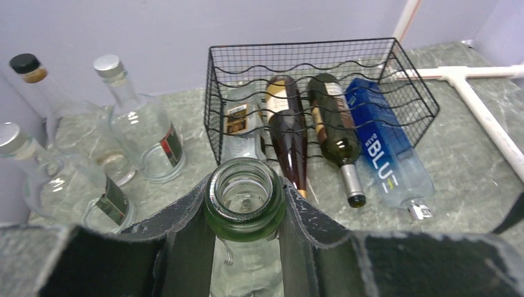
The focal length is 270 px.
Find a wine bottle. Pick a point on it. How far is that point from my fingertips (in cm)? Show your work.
Where the fingertips would meet: pixel (250, 181), depth: about 14.9 cm
Wine bottle: pixel (286, 120), depth: about 49.6 cm
Forward = object depth - fingertip depth = 49.6 - 14.9 = 34.7 cm
Right of the fingertips: about 5.3 cm
Down from the fingertips: about -7.2 cm
Total distance = sqrt(forward^2 + right^2 + down^2) = sqrt(34.7^2 + 5.3^2 + (-7.2)^2) = 35.8 cm
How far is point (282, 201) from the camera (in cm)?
11.4
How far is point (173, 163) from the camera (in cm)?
48.5
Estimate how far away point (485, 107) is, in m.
0.575
